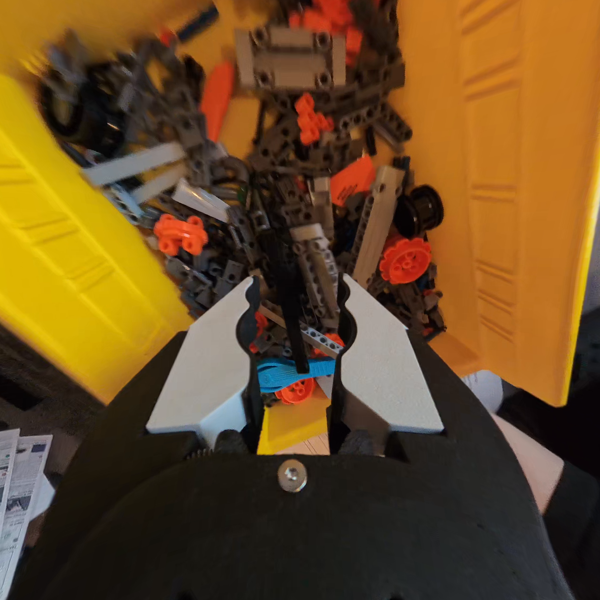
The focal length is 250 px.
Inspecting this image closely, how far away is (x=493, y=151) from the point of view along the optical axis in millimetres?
119

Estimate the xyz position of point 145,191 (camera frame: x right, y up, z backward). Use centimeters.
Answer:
(-9.3, 6.5, -15.1)

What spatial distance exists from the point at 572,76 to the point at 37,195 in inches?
8.15

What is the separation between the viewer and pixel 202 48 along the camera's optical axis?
0.133 metres

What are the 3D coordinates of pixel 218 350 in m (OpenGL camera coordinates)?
(-0.027, -0.017, -0.084)

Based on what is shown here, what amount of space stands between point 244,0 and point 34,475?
123.3cm

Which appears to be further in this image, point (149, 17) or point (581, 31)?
point (149, 17)

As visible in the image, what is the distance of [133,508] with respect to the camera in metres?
0.046

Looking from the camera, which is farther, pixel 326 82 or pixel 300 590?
pixel 326 82

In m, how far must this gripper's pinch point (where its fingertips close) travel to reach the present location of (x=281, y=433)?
0.146

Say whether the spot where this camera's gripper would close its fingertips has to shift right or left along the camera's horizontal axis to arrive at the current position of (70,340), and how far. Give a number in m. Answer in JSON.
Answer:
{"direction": "left", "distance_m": 0.091}

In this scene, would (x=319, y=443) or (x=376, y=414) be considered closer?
(x=376, y=414)

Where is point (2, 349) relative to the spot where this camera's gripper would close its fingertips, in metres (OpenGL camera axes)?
(-1.096, -0.198, -0.775)

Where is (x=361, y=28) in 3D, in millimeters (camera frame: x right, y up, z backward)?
(32, 140, -130)

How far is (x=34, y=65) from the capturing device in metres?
0.113

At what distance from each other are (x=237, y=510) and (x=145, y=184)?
17.2cm

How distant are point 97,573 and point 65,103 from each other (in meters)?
0.173

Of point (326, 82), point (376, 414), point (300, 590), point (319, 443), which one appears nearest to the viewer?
point (300, 590)

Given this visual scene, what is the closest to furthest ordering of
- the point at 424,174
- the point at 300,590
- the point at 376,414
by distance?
the point at 300,590 < the point at 376,414 < the point at 424,174

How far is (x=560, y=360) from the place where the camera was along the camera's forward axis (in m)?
0.140

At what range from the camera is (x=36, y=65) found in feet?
0.372

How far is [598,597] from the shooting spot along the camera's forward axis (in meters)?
0.163

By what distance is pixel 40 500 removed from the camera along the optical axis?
78.6 centimetres

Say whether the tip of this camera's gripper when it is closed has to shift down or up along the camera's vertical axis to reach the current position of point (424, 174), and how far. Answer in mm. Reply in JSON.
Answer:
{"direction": "up", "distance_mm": 68}

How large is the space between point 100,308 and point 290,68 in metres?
0.152

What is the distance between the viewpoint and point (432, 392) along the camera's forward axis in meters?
0.070
